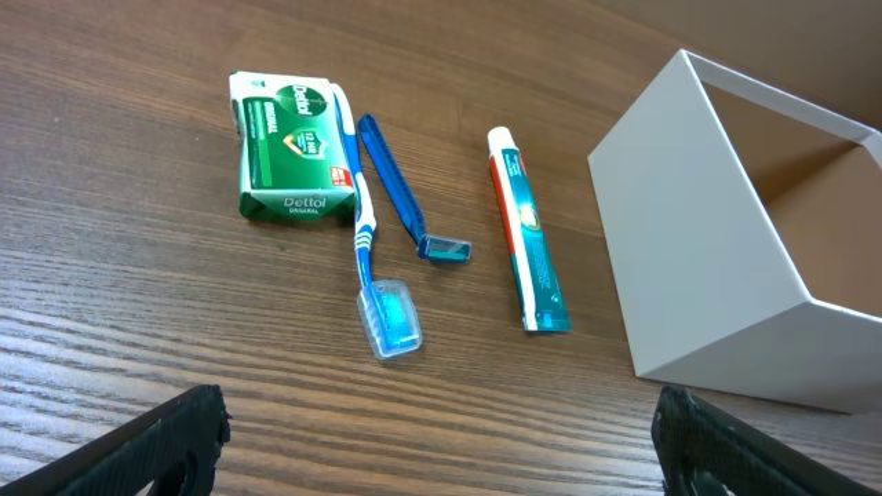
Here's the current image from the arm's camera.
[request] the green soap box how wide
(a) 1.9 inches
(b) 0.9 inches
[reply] a
